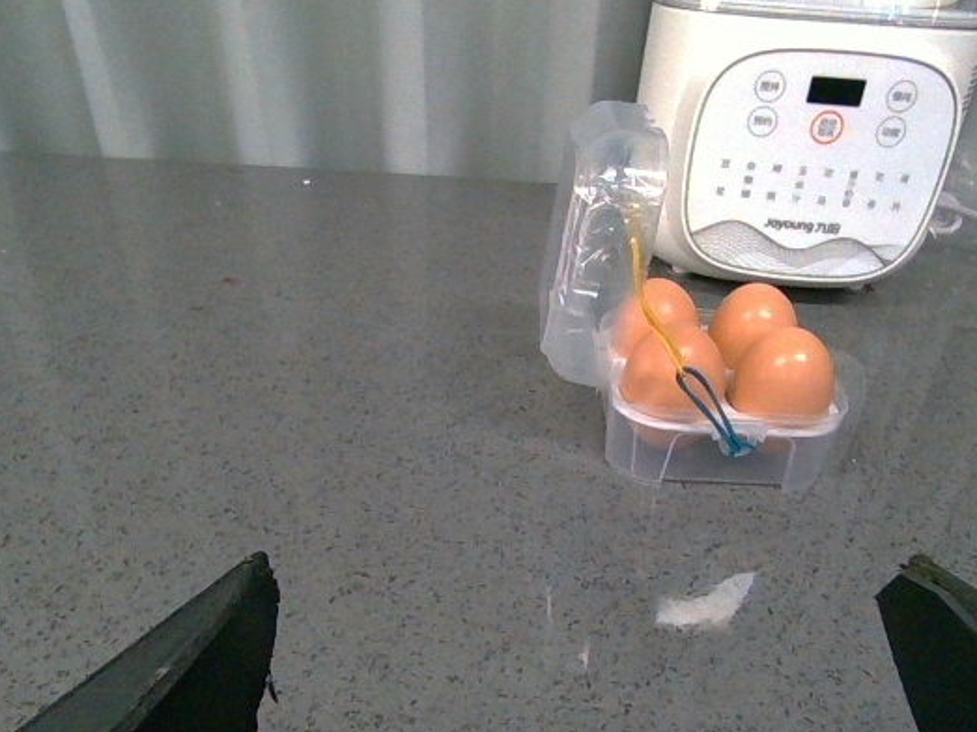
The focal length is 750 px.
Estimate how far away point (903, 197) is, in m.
0.45
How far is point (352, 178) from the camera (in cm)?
72.3
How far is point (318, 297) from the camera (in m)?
0.47
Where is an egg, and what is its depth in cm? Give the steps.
Pixel: (785, 368)
Endpoints: (735, 373), (834, 373)
Span in pixels = 834 − 735 = 99 px
Physical span ≈ 3.9 cm
Distance from the camera = focal length × physical span ÷ span in pixels = 750 × 3.9 ÷ 99 = 29.5 cm
